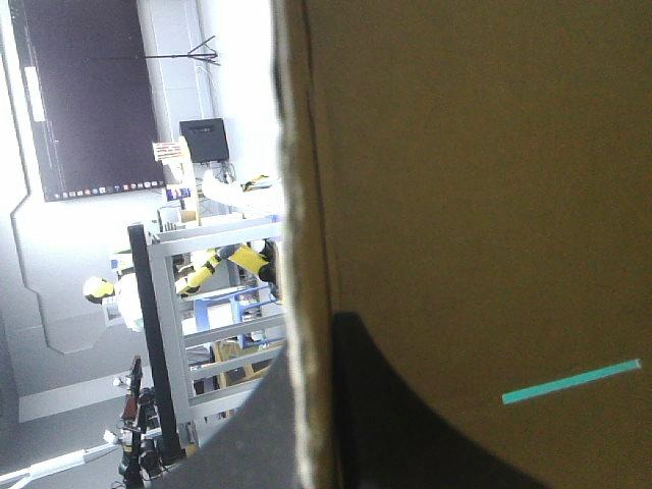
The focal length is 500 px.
Looking at this photo, what's the depth of pixel (x=168, y=432)? A rough figure will do.
Answer: Approximately 5 feet.
What distance is pixel (x=182, y=51) from the camera at? A rough figure will do.
Answer: About 18 feet from the camera.
I'm wondering how far pixel (x=42, y=84) is from pixel (x=168, y=432). A rough figure will do.
Answer: Roughly 15 feet.
Please tell me the depth of pixel (x=42, y=84) as seen from the camera. A rough figure will do.
Answer: I'd say 17 feet.
Tell me how far it is between pixel (x=213, y=14) and pixel (x=252, y=32). A rough figure will do.
Answer: It comes to 4 feet.
What distance separates pixel (x=181, y=79) from pixel (x=182, y=51)? A rough figure will do.
Answer: Around 1 foot, point to point.
